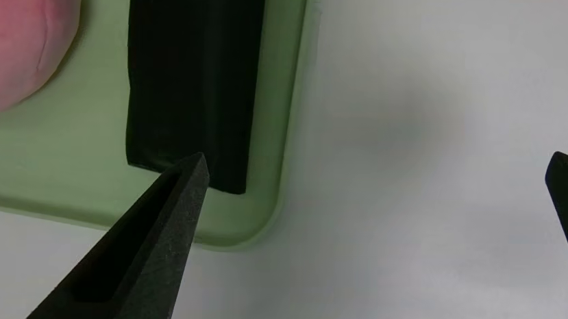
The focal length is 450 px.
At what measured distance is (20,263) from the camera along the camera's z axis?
0.951ft

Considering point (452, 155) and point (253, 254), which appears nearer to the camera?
point (452, 155)

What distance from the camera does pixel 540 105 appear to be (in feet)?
0.727

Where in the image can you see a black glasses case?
(193, 53)

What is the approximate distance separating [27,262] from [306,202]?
178 millimetres

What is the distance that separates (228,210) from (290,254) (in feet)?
0.143

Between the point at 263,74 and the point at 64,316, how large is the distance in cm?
19.8

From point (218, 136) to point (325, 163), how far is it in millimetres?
60

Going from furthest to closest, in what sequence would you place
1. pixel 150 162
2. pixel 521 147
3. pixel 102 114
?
1. pixel 102 114
2. pixel 150 162
3. pixel 521 147

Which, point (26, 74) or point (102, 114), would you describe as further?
point (102, 114)

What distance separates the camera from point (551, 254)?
8.57 inches

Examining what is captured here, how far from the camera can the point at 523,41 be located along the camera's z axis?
225 mm

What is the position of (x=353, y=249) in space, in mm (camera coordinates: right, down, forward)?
(39, 50, 242)

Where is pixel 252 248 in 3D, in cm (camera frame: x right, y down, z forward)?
(-1.7, 5.1, 25.6)

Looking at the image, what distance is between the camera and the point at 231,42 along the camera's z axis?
226 mm

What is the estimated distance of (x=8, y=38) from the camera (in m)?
0.226

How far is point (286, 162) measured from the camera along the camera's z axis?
0.814ft

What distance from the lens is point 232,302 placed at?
10.15 inches
